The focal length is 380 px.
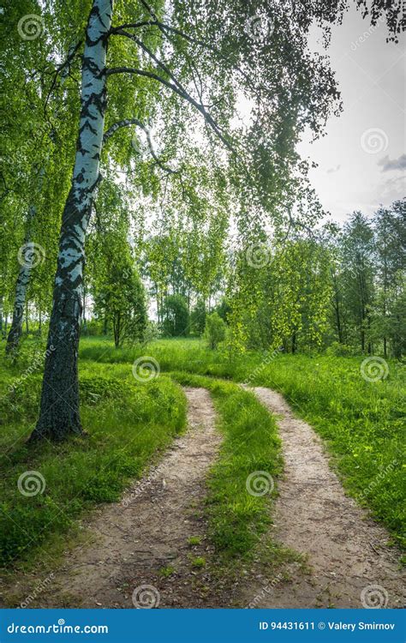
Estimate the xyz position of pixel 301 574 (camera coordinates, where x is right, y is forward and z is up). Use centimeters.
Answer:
(110, 432, -285)

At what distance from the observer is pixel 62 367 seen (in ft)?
23.9

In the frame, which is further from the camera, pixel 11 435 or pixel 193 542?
pixel 11 435

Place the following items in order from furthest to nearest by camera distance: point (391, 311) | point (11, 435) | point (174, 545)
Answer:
point (391, 311)
point (11, 435)
point (174, 545)

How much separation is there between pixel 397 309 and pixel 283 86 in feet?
75.7

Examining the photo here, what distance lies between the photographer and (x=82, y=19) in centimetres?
914

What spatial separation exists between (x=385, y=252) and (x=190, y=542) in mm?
32656

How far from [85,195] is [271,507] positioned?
21.1 ft

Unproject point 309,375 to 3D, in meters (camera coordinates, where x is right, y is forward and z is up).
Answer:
(4.17, 15.00, -2.13)

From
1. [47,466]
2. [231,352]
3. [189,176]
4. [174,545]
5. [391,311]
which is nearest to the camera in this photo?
[174,545]

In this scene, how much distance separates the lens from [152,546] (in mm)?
5008

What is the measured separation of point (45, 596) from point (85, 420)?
4.69 meters

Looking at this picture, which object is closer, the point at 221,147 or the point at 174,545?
the point at 174,545

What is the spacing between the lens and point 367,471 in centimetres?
691

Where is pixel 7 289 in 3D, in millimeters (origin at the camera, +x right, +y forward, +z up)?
(-6197, 12148, 1017)

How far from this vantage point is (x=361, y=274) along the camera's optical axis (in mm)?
34969

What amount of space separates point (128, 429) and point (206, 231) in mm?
5119

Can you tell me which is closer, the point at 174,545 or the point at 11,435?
the point at 174,545

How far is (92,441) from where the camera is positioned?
7578 millimetres

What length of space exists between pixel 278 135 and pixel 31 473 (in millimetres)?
7180

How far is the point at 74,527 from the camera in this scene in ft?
17.1

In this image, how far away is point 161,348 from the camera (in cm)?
2361

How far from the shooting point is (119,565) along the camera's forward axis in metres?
4.54
